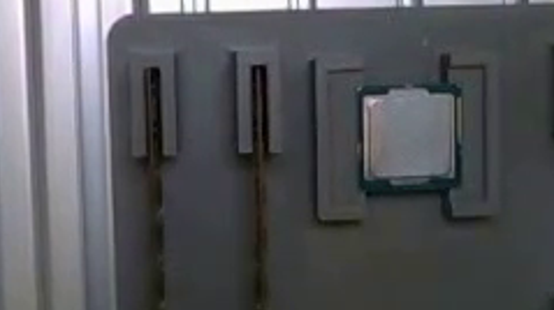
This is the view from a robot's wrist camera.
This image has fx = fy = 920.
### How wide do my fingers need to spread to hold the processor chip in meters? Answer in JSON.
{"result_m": 0.033}

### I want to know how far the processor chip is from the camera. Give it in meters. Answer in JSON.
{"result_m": 0.318}

